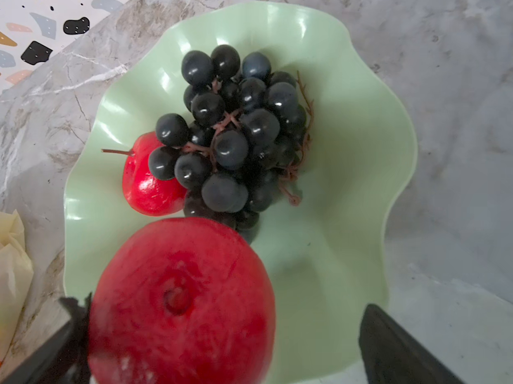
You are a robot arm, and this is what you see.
<question>Suppose the picture is shown in a mirror. Does the glossy red apple at x=155, y=197 then appear on the right?
A: no
B: yes</question>
<answer>B</answer>
<question>Moving sideways, through which edge could the glossy red apple at x=155, y=197 leave the frame only after the longer trip: left or right?
A: right
B: left</question>
<answer>A</answer>
